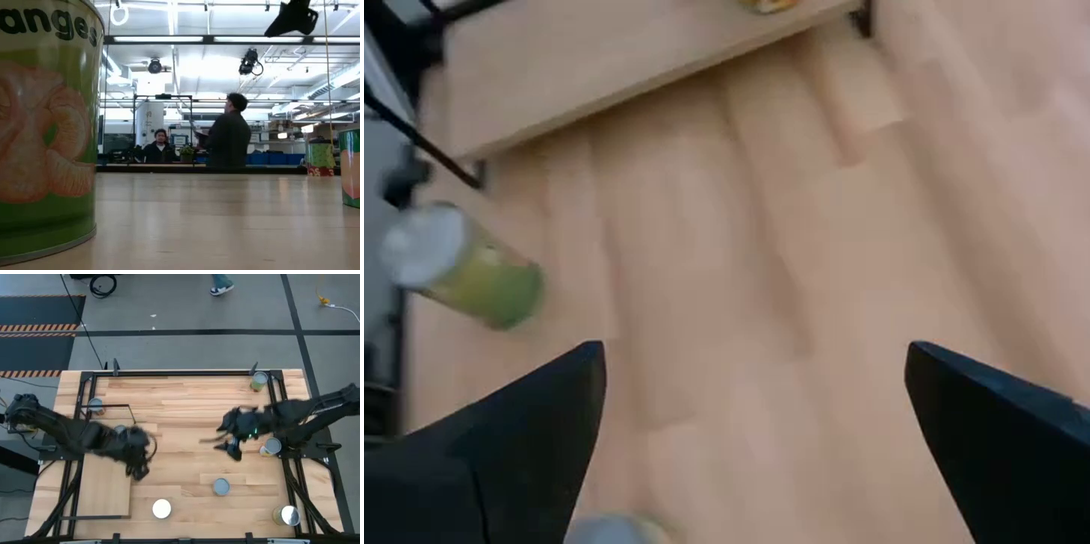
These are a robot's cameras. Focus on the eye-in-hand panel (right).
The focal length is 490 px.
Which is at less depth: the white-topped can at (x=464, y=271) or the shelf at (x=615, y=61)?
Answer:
The white-topped can.
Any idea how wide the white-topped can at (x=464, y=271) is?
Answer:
Around 0.062 m.
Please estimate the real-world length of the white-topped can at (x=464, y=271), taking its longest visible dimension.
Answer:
Around 0.119 m.
